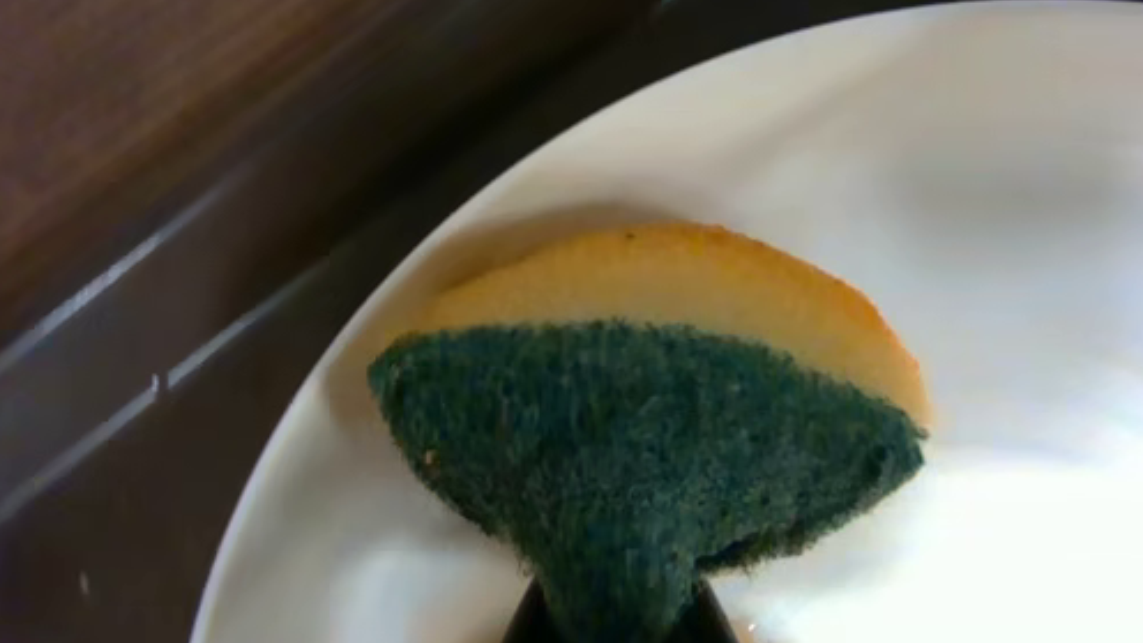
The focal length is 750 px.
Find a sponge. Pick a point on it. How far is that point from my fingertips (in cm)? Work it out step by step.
Where the fingertips would meet: at (620, 568), depth ≈ 9.5 cm
Sponge: at (648, 441), depth ≈ 7.1 cm
Ahead = object depth - fingertip depth = 7.1 - 9.5 = -2.4 cm
Right of the fingertips ≈ 0.3 cm
Down from the fingertips ≈ -2.1 cm
Distance = sqrt(ahead^2 + right^2 + down^2) = sqrt((-2.4)^2 + 0.3^2 + (-2.1)^2) = 3.2 cm
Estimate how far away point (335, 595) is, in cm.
9.7
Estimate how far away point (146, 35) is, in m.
0.106
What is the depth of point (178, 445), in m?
0.104
